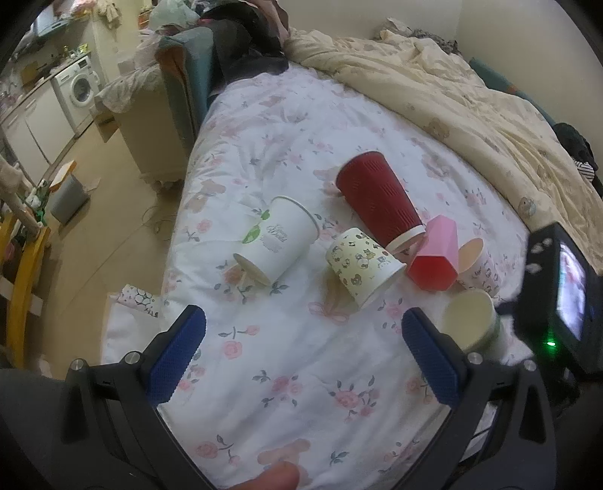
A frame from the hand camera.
<question>Distance from camera: which is greater, the spot at 458,359 or the red ribbed cup?</question>
<answer>The red ribbed cup</answer>
<question>In this picture, how far from the camera is the spot at 209,70?</question>
<answer>39.9 cm</answer>
<question>Give the pixel coordinates of a small printed cup.</question>
<answer>477,265</answer>
<question>Along the viewing direction, how far away is the cream duvet seen at 471,97?</question>
<answer>58.5 cm</answer>
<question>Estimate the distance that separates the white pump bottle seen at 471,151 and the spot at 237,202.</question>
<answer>The camera can't see the white pump bottle from here.</answer>
